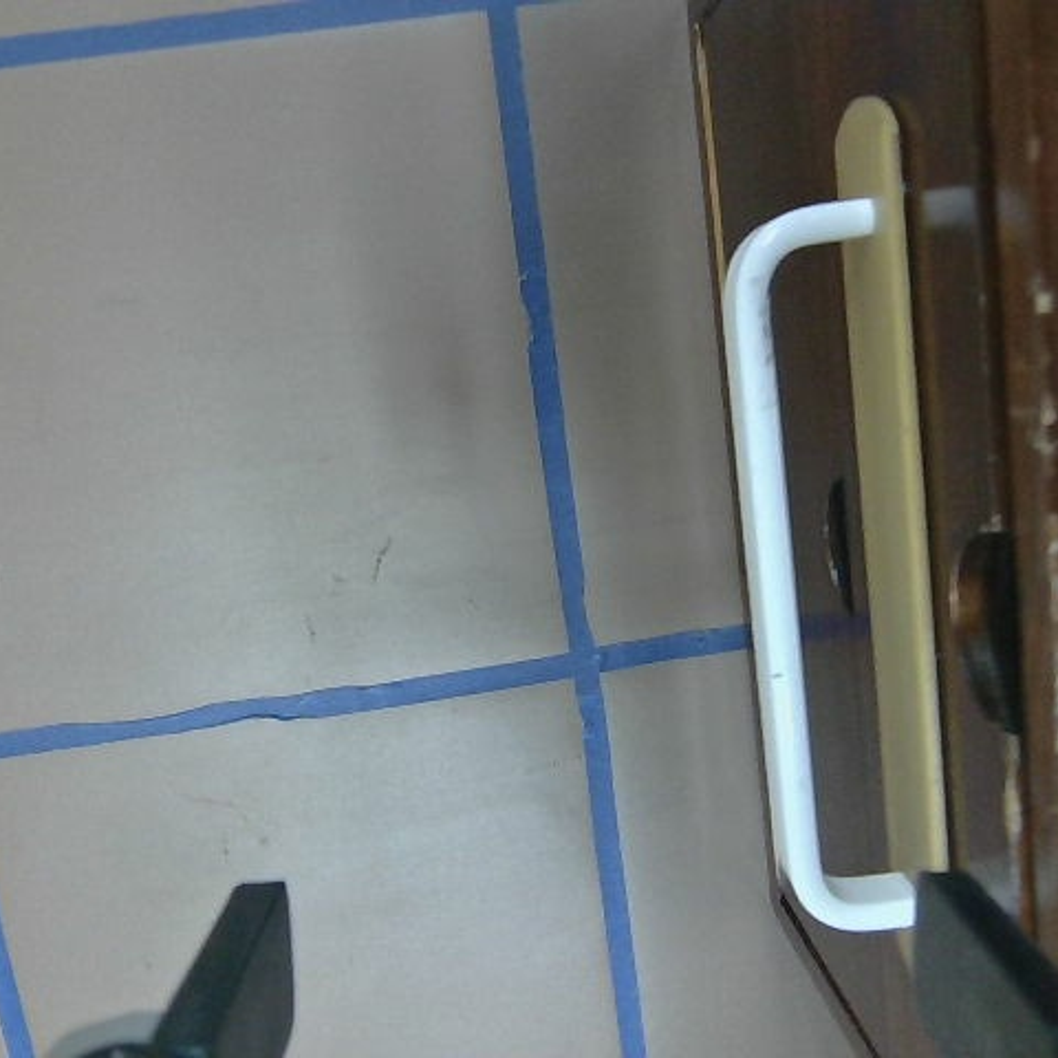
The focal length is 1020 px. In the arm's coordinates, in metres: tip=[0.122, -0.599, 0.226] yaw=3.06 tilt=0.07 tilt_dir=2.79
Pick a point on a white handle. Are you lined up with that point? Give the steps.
White handle: at (871, 902)
Where the gripper would land: (516, 606)
Gap right in the picture ≈ 0.072 m
Gap up in the picture ≈ -0.039 m
Picture right, in the arm's axes = (cos(yaw), sin(yaw)) = (cos(3.06), sin(3.06)) = (-0.997, 0.082)
Picture up, in the arm's axes = (-sin(yaw), cos(yaw)) = (-0.082, -0.997)
Move = gap right × picture right + gap up × picture up = 0.072 × (-0.997, 0.082) + (-0.039) × (-0.082, -0.997) = (-0.069, 0.045) m
New position = tip + move = (0.122, -0.599) + (-0.069, 0.045) = (0.053, -0.554) m
Length of the move = √((-0.069)² + 0.045²) = 0.082 m
Lined up (within 0.02 m)? 0.082 ≥ 0.02, so no
